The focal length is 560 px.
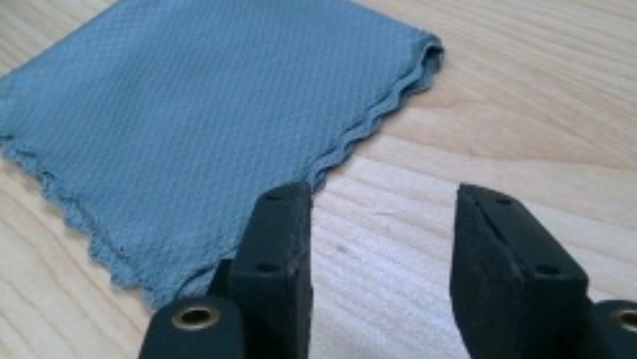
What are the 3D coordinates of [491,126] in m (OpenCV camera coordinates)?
(0.054, -0.016, 0.173)

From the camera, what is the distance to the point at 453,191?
0.159 meters

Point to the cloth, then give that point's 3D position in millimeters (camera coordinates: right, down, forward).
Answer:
[191, 98], at (-44, -28, 197)

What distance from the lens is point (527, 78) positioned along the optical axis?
0.185m

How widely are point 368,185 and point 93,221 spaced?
81 mm

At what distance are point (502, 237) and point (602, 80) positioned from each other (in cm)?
13.2

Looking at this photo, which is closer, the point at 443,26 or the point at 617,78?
the point at 617,78

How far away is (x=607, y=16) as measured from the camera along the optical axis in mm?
202

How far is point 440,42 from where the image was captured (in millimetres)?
199

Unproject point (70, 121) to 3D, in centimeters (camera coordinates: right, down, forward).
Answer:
(-8.5, -2.0, 19.7)

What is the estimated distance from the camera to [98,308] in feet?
0.485

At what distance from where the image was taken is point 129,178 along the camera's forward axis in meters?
0.176

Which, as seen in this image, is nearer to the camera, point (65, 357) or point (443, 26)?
point (65, 357)

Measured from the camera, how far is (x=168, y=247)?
6.14 inches

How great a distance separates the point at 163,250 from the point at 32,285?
3.8cm

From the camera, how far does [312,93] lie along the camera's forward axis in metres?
0.191

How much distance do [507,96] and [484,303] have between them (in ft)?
0.387

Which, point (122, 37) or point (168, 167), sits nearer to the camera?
point (168, 167)
